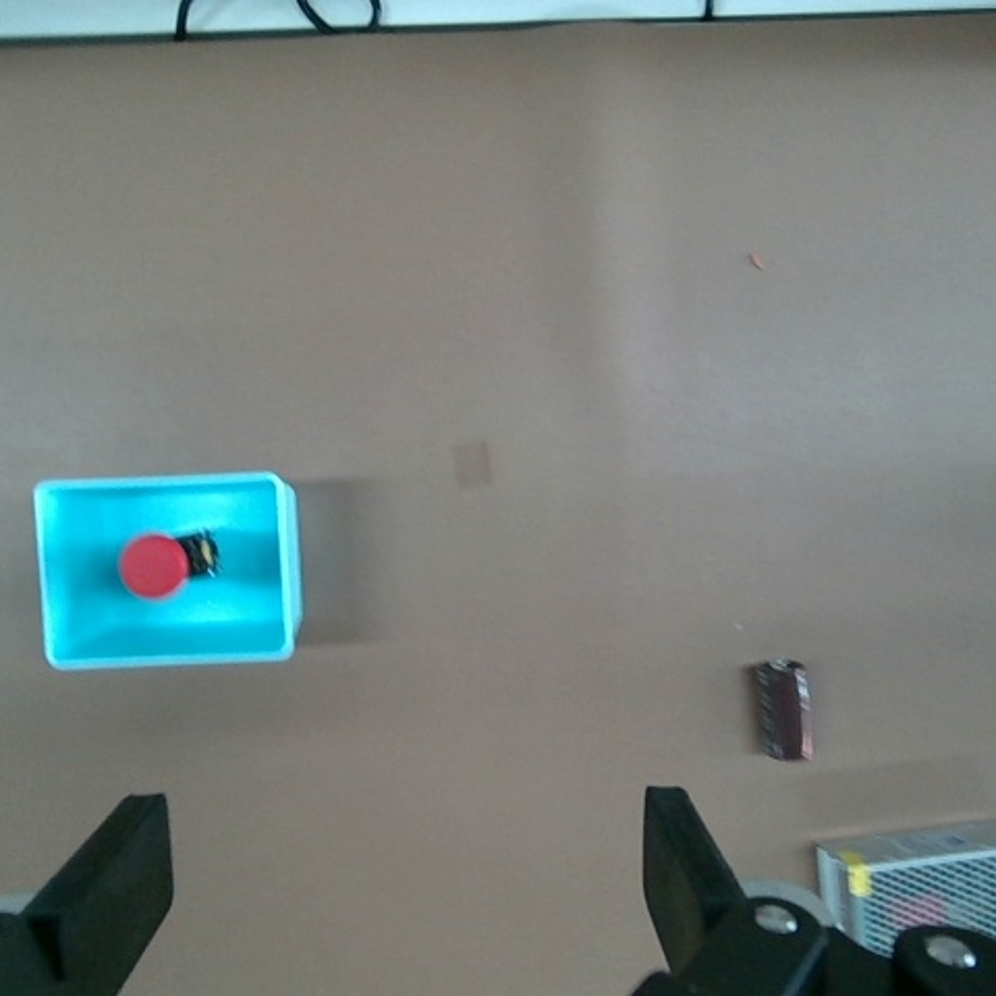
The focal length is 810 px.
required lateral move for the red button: left
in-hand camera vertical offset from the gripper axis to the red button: up: 3 mm
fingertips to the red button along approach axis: 293 mm
